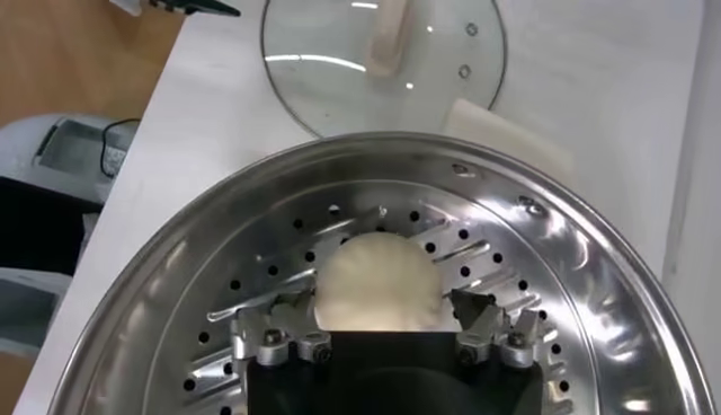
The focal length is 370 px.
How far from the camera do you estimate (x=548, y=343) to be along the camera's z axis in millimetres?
259

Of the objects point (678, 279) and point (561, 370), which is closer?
point (561, 370)

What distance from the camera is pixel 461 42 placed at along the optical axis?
447mm

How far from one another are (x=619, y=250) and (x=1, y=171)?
45.61 inches

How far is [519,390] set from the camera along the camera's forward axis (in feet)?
0.440

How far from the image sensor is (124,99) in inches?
43.00

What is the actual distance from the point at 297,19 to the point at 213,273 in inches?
12.91

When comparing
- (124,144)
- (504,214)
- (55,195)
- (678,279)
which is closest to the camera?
(504,214)

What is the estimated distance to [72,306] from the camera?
1.184 feet

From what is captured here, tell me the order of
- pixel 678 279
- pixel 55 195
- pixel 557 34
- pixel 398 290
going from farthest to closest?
pixel 55 195
pixel 557 34
pixel 678 279
pixel 398 290

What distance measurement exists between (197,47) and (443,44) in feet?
0.936

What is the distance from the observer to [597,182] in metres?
0.433

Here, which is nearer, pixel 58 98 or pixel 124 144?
pixel 124 144

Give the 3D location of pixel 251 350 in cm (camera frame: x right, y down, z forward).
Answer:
(-4.5, 5.5, 14.8)

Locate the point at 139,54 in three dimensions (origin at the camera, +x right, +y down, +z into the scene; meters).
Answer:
(-0.678, -0.472, 1.114)

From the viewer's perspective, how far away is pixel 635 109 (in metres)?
0.454

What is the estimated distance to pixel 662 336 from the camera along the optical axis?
0.185 m

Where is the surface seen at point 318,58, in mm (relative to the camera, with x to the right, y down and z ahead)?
(-53, -176, 427)

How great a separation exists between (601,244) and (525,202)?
43 mm

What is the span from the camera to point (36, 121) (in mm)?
910

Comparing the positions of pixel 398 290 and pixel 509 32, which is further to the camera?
pixel 509 32

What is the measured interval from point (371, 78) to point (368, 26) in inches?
2.63

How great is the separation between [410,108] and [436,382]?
1.123 ft
